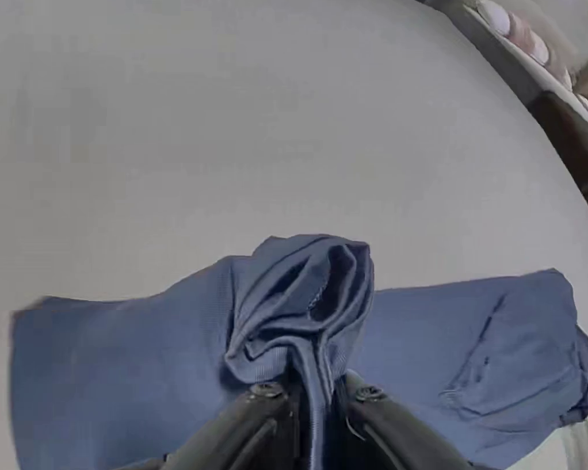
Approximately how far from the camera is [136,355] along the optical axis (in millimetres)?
143

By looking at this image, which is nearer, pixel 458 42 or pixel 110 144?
pixel 110 144

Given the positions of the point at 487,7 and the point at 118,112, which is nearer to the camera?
the point at 118,112

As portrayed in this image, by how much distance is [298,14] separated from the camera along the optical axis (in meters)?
0.462

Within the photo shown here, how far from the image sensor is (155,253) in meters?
0.190

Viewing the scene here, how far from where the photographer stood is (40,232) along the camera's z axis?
169 millimetres

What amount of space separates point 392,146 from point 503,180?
0.214 metres

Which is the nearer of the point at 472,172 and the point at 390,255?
the point at 390,255

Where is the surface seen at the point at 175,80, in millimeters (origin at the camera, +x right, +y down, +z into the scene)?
(-115, -145, 278)

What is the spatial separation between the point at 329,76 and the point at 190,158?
0.230 metres

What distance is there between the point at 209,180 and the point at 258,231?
0.173ft

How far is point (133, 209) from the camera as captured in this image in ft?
0.656

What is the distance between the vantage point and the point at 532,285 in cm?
29.4

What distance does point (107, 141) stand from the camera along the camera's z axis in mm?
220

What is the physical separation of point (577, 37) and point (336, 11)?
402.5 centimetres

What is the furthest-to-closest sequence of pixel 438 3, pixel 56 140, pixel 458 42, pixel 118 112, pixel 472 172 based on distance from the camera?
pixel 438 3 → pixel 458 42 → pixel 472 172 → pixel 118 112 → pixel 56 140

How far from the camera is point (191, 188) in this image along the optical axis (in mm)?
224

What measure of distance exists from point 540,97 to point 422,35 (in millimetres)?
1361

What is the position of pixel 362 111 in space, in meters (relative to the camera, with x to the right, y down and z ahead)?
(0.076, -0.143, 0.354)

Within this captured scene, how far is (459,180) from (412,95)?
6.49 inches

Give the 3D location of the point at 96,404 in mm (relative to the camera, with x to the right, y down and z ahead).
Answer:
(-96, 79, 126)

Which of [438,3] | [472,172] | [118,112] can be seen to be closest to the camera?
[118,112]

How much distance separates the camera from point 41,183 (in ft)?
0.605
